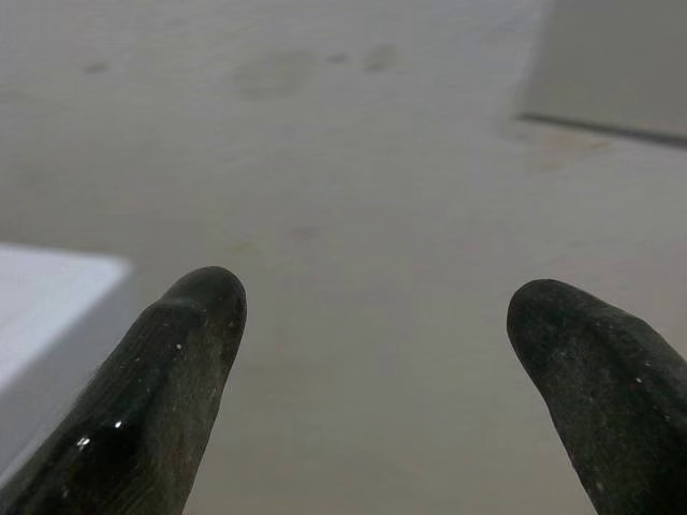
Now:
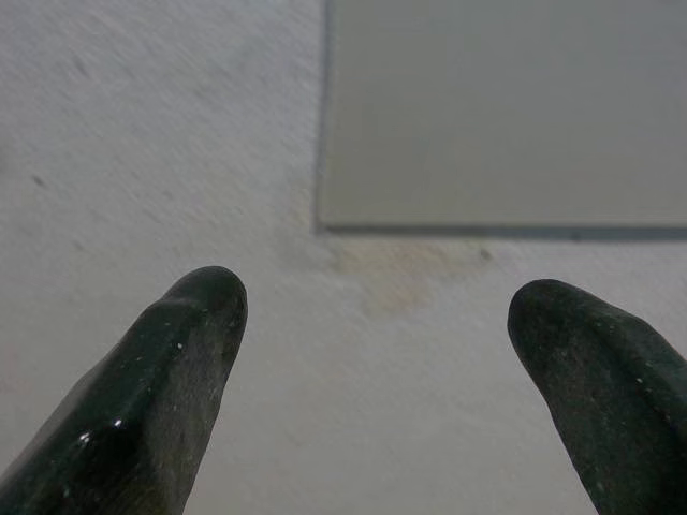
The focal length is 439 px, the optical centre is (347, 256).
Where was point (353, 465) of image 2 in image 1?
[514, 272]
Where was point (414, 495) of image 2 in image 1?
hidden
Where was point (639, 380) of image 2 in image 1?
on the gripper
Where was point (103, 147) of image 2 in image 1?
[459, 61]
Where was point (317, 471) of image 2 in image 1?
[493, 271]
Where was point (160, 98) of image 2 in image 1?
[492, 41]
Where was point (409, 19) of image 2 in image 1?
[614, 17]
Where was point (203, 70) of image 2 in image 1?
[515, 31]
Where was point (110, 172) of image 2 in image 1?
[457, 73]
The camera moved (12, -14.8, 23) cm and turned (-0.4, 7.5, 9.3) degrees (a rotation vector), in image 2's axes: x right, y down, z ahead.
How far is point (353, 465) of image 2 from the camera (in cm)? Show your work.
Match in image 1: (514, 272)
Lens distortion: small
Corrected for the turn = (514, 272) rotated by (0.4, -7.5, -9.3) degrees = (451, 247)
Disparity in y = 247 - 465 = -218 px
Pixels from centre = 247 - 256 = -9 px
Depth = (focal length * move down - pixels from centre * move ahead) / disparity = (439 * (-14.8) - (-9) * 23) / (-218) = (-6497.2 - (-207)) / (-218) = -6290.2 / (-218) = 28.9 cm
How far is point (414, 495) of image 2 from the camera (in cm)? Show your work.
Match in image 1: hidden, so can't triangulate
Depth ~ 31.0 cm
